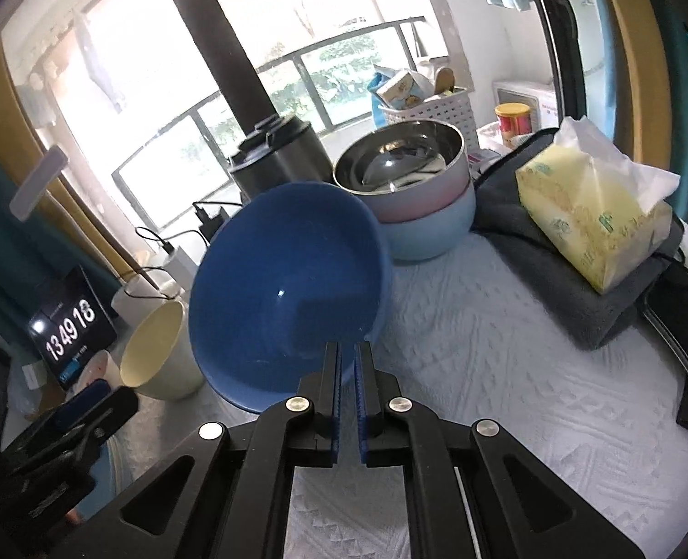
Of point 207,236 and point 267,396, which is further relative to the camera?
point 207,236

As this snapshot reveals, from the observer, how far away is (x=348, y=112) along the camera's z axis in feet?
5.697

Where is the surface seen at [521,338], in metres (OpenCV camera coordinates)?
(0.128, 0.044, 0.171)

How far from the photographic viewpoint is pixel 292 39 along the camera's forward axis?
1294 mm

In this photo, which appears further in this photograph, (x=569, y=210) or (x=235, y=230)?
(x=235, y=230)

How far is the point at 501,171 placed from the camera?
232 millimetres

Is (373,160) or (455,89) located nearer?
(373,160)

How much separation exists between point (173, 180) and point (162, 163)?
0.531 ft

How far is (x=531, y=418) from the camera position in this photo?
0.433 feet

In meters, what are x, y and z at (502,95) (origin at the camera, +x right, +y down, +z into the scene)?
(1.190, -1.374, 1.528)

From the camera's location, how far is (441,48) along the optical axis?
4.577ft

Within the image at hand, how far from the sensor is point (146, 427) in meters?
0.249

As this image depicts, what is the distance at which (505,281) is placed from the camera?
20.9 centimetres

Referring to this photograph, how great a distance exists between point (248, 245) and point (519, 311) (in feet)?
0.748

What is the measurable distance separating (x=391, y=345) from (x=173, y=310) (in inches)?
9.68

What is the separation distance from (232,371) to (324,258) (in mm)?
112

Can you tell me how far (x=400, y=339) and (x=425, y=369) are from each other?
0.115 ft

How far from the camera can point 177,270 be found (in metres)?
0.356

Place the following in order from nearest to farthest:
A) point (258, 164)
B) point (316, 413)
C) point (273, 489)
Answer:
point (273, 489) → point (316, 413) → point (258, 164)

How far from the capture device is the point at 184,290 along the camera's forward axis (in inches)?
14.82

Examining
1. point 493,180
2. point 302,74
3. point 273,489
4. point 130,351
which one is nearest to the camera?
point 273,489

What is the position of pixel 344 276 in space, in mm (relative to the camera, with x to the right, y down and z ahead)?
(0, -2, 211)

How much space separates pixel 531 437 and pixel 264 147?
0.286 meters
